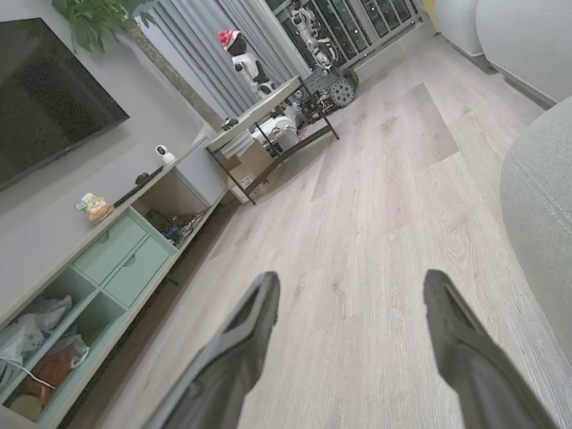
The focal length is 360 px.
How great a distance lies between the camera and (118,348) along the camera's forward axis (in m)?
1.960

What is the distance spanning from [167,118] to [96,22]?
2.397 ft

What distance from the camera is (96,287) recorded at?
64.98 inches

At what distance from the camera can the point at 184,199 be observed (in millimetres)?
2375

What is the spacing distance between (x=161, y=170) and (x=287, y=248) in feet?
3.642

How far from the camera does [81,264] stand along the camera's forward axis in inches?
64.76

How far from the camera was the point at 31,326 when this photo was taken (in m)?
1.515

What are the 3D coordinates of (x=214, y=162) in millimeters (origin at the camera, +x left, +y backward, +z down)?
(461, -2550, -341)

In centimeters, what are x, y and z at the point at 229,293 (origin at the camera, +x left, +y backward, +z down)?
(22.9, -159.2, 33.6)

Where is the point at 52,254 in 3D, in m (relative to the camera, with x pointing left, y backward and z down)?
(1.083, -1.897, 0.191)

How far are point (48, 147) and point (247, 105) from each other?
1.971 metres

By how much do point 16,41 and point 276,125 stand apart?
5.533 feet

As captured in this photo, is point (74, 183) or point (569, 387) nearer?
point (569, 387)

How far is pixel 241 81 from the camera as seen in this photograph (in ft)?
11.928

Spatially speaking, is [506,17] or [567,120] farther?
[506,17]

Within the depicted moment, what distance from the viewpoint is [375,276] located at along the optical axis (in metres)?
0.980

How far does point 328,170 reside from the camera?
6.626ft

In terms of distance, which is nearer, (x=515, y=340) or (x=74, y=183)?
(x=515, y=340)

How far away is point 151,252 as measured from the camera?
1895mm

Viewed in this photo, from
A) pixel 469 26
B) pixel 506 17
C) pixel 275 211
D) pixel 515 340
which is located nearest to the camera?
pixel 515 340

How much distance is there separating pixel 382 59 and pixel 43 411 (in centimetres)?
350.9

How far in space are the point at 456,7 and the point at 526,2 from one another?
0.852m

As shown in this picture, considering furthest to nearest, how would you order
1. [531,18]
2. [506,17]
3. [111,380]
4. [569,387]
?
[111,380] → [506,17] → [531,18] → [569,387]
